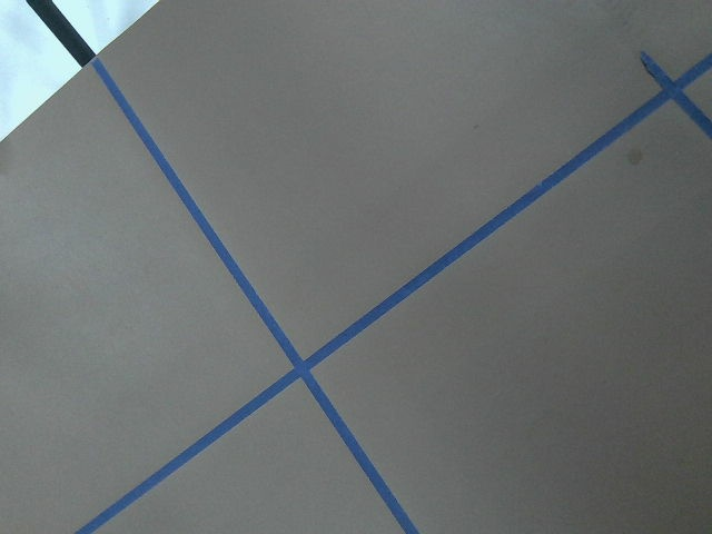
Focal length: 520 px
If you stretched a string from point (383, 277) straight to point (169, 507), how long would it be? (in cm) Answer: 29.7
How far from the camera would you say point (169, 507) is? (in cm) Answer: 48.8
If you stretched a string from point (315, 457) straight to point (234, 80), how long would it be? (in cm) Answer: 36.9
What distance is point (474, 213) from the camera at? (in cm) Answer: 45.6
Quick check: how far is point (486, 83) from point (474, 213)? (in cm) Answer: 11.7
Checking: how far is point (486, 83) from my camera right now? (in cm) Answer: 46.4
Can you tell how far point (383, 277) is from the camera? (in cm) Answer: 46.7
